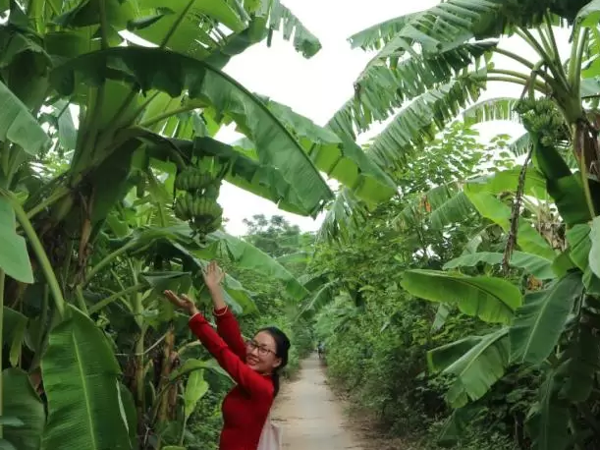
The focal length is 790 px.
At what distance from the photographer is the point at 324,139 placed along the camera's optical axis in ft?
14.4

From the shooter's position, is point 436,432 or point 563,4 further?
point 436,432

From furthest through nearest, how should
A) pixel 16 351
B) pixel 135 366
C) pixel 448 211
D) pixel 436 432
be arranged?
pixel 436 432
pixel 448 211
pixel 135 366
pixel 16 351

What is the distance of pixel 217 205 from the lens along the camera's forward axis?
4.29 metres

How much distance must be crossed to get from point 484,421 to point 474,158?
3.51 meters

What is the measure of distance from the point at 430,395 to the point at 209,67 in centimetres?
925

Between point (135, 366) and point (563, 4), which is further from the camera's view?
point (135, 366)

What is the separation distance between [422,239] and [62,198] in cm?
733

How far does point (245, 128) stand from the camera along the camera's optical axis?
468cm

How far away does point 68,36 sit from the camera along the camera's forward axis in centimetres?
437

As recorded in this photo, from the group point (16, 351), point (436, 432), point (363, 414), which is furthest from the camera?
point (363, 414)

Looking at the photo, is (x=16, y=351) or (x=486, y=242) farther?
(x=486, y=242)

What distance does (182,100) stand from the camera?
4.63 meters

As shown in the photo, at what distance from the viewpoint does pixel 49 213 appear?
168 inches

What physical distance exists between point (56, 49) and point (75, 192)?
810 millimetres

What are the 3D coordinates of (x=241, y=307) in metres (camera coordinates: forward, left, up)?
(7.70, 0.57, -0.80)

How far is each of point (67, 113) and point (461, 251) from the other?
589 cm

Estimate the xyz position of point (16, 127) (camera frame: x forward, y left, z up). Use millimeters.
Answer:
(3036, 1089, 375)

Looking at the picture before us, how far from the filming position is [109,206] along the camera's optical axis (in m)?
4.43

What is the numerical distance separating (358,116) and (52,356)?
293 centimetres

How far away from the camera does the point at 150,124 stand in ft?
15.0

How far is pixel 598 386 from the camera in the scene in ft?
21.7

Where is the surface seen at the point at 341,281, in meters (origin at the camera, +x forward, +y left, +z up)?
(13.11, -0.68, -0.94)
